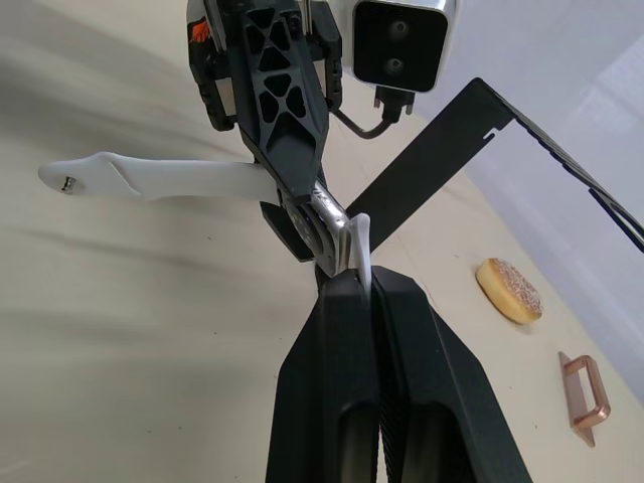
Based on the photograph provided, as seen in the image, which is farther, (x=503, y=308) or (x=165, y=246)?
(x=503, y=308)

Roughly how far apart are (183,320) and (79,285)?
51 mm

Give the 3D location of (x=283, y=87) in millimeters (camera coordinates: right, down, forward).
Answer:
(-12, -50, 130)

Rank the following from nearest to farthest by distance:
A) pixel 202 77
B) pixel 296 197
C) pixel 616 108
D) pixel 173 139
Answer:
pixel 296 197, pixel 202 77, pixel 173 139, pixel 616 108

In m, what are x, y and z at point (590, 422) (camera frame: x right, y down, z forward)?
(0.269, 0.181, 0.384)

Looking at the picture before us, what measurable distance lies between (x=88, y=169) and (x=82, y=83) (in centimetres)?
20.3

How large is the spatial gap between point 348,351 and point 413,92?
16.6cm

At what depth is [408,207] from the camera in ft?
0.994

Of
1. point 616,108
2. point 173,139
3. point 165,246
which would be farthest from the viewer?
point 616,108

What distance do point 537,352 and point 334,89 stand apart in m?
0.425

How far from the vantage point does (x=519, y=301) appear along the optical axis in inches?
17.87

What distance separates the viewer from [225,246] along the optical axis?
0.841 ft

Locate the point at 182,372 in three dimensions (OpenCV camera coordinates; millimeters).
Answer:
(-64, 62, 184)

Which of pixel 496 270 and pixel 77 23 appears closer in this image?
pixel 77 23

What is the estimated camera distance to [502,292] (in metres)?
0.458

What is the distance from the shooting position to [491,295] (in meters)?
0.464

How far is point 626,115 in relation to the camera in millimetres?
725

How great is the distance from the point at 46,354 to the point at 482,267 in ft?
1.496

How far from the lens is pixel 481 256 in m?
0.555

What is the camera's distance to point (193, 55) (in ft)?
0.514

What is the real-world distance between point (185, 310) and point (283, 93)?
0.425ft

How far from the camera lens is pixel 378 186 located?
0.290m

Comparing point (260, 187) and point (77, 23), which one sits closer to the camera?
point (260, 187)
